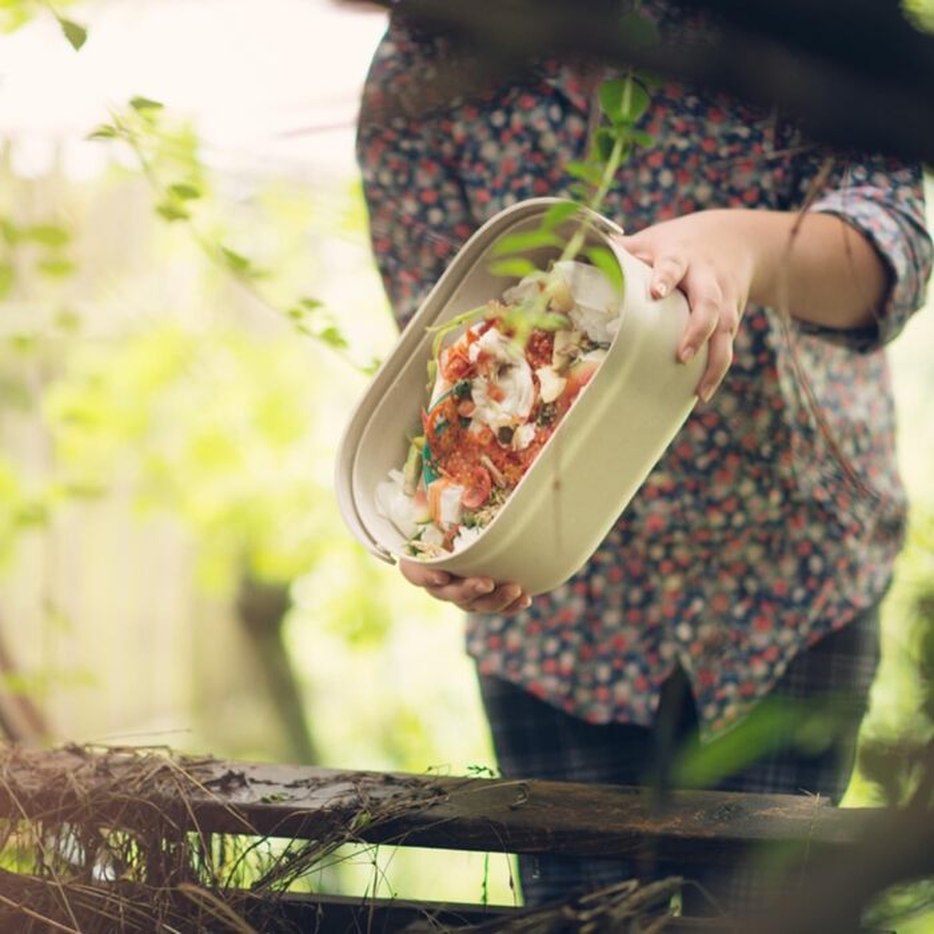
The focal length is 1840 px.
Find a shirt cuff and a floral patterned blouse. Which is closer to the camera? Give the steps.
Shirt cuff: at (893, 250), depth ~ 157.9 cm
Floral patterned blouse: at (742, 454), depth ~ 176.7 cm
Comparison: 157.9 < 176.7
Closer: shirt cuff
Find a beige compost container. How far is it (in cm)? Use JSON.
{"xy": [573, 450], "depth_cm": 132.6}
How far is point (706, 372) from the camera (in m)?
1.36
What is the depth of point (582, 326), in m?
1.36
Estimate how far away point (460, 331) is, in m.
1.45
